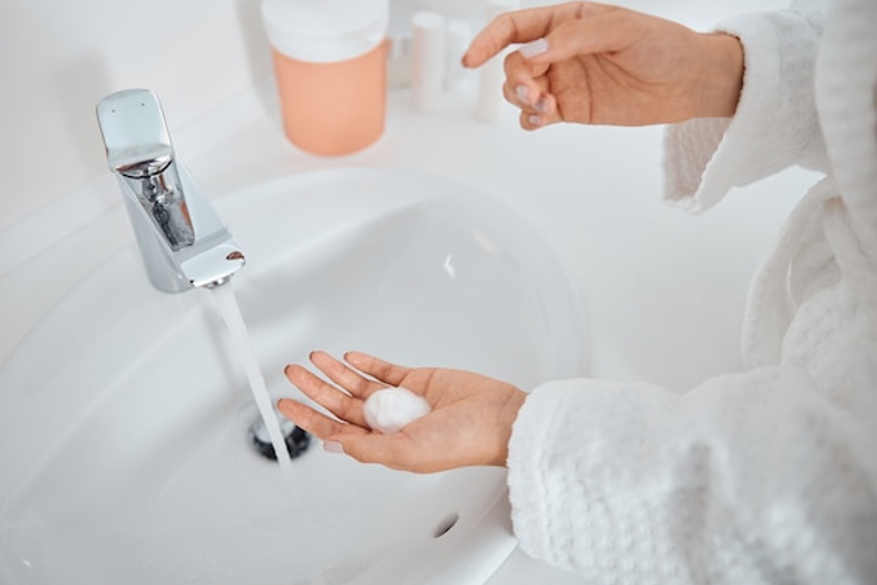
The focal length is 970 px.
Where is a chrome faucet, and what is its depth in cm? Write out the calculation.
Position in the image: (164, 198)
Edge pixels: (113, 93), (207, 286)
Size in pixels = √((207 - 113)² + (286 - 93)²) = 215 px
True size ≈ 12.8 cm
Distance = focal length × true size / size in pixels = 970 × 12.8 / 215 = 57.7 cm
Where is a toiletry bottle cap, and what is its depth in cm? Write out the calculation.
Position in the image: (326, 17)
Edge pixels: (263, 20), (388, 13)
Size in pixels = √((388 - 263)² + (20 - 13)²) = 125 px
True size ≈ 9.3 cm
Distance = focal length × true size / size in pixels = 970 × 9.3 / 125 = 72.2 cm
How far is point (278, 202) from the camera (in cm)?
75.3
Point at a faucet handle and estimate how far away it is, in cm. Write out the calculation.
Position in the image: (135, 133)
Edge pixels: (119, 91), (150, 176)
Size in pixels = √((150 - 119)² + (176 - 91)²) = 90 px
True size ≈ 5.4 cm
Distance = focal length × true size / size in pixels = 970 × 5.4 / 90 = 58.2 cm
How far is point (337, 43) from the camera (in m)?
0.71
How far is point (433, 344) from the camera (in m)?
0.73
